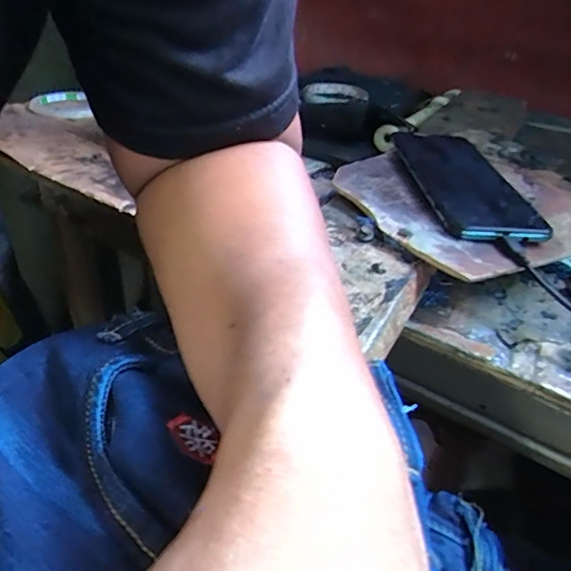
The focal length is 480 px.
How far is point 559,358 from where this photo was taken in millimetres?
282

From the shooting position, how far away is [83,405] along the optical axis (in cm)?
18.1

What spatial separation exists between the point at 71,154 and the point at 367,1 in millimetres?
625

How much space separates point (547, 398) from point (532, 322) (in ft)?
0.196

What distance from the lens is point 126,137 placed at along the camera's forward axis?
0.780 feet

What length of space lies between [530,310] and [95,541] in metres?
0.288

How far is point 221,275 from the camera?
179 millimetres

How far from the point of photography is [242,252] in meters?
0.182

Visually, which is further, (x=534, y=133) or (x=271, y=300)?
(x=534, y=133)

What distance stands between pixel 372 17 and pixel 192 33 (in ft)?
2.611

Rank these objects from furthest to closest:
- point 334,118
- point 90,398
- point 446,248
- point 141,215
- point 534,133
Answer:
point 534,133 > point 334,118 > point 446,248 > point 141,215 > point 90,398

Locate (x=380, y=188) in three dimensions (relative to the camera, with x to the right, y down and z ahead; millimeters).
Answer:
(75, -76, 374)

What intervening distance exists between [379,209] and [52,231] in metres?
0.422

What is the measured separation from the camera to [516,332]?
0.297 metres

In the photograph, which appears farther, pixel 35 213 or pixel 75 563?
pixel 35 213

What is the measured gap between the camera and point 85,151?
50.3 centimetres

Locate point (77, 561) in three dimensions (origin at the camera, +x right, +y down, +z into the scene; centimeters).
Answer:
(-6.0, 7.9, 13.7)

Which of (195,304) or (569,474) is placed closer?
(195,304)

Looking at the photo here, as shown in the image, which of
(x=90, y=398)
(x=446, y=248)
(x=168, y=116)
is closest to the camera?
(x=90, y=398)

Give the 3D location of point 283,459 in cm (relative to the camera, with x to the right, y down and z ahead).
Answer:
(0.0, 3.7, 10.2)

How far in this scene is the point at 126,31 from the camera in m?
0.190

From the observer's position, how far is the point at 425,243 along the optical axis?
312 millimetres

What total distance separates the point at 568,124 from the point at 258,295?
69.6 cm
